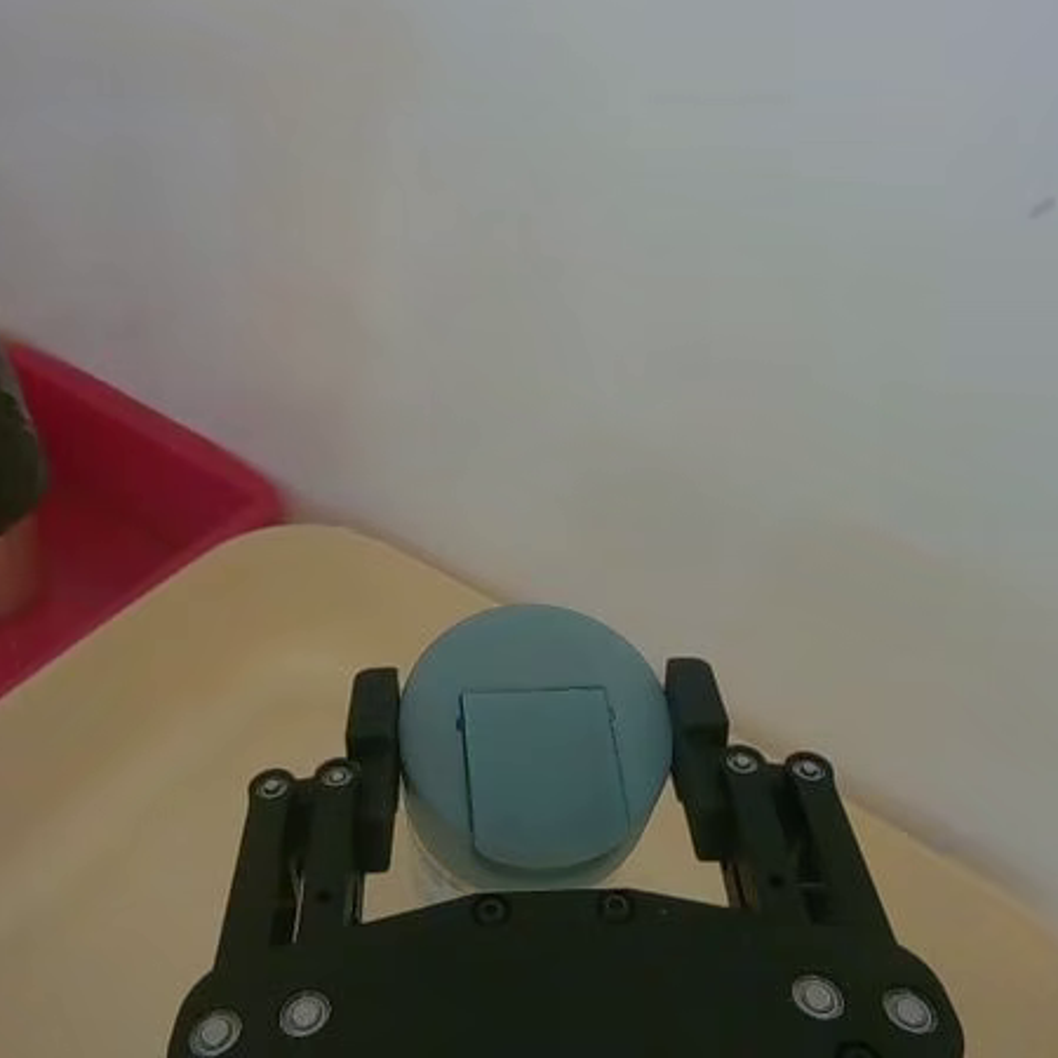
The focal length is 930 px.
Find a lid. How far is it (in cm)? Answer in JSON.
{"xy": [539, 758], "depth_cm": 15.8}
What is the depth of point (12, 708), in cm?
29.1
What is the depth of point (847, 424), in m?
0.26
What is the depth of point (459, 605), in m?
0.36
